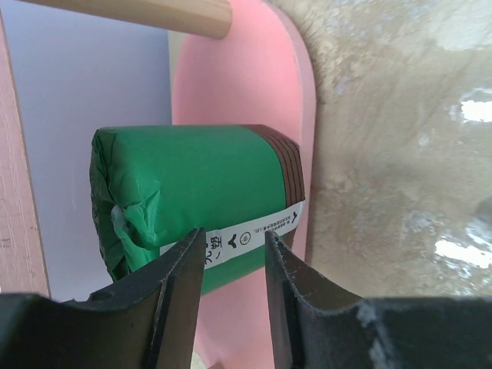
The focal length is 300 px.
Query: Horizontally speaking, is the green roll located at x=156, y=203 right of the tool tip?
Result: no
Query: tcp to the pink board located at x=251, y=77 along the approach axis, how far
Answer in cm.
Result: 13
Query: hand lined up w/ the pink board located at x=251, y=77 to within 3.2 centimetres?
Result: yes
